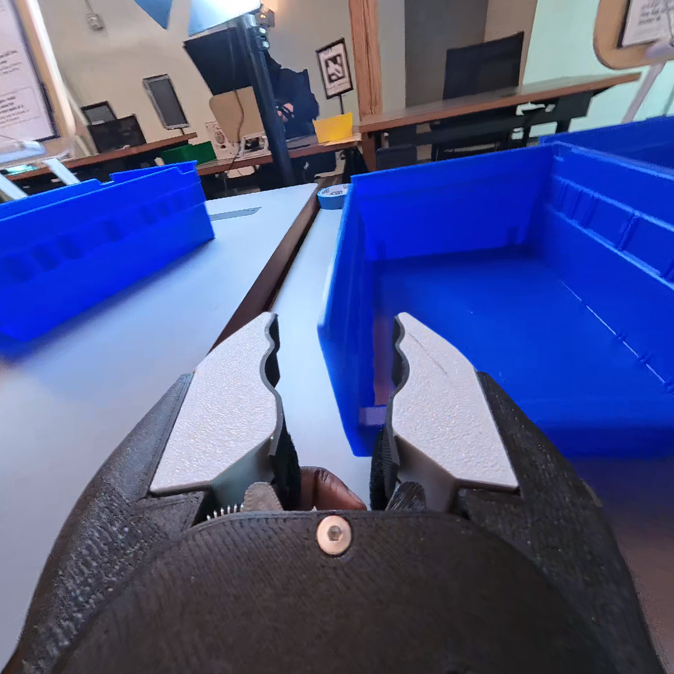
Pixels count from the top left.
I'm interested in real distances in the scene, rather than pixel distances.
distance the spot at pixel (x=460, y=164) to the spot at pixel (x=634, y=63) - 29.4 cm
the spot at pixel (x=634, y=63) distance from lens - 36.6 cm
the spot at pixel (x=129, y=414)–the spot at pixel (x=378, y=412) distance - 16.5 cm
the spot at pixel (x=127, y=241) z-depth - 34.8 cm
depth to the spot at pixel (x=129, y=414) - 19.0 cm
